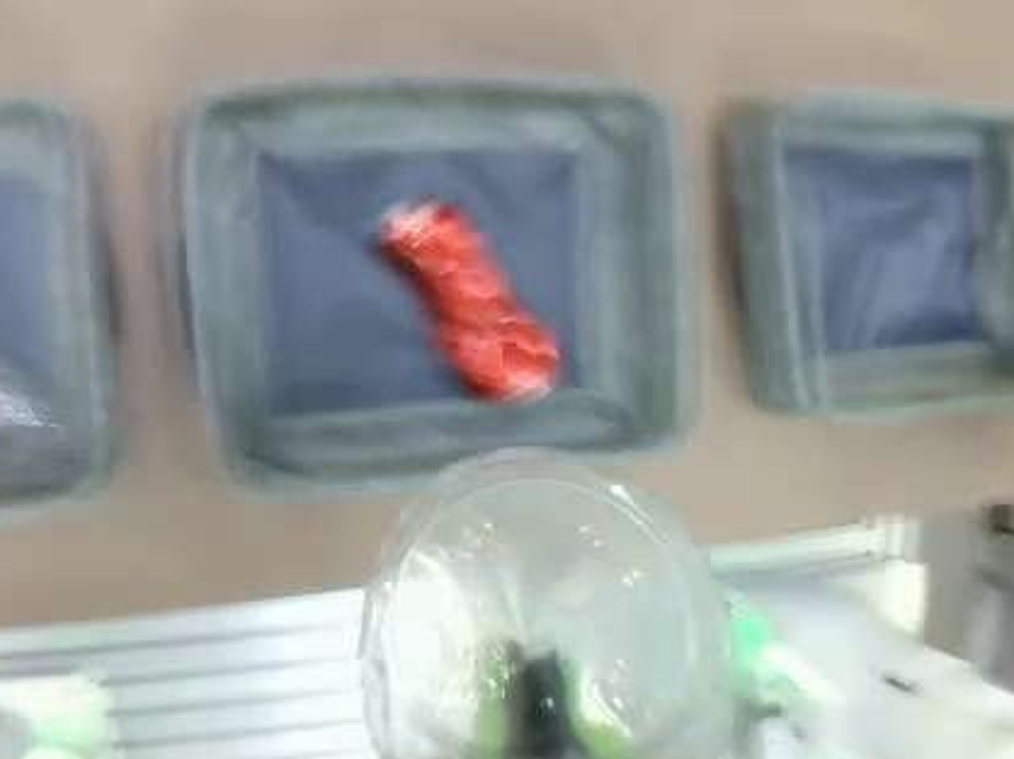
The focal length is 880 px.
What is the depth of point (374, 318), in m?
0.531
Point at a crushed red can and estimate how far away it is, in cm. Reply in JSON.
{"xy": [503, 350], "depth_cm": 51.5}
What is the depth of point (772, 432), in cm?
63.0
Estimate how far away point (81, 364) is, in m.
0.482
